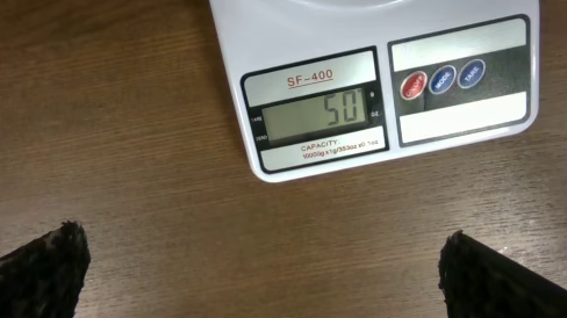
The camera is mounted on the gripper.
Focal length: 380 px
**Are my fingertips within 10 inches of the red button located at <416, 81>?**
Yes

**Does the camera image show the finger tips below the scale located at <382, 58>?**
Yes

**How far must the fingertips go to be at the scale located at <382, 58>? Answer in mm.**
123 millimeters

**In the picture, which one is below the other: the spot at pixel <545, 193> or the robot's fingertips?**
The robot's fingertips

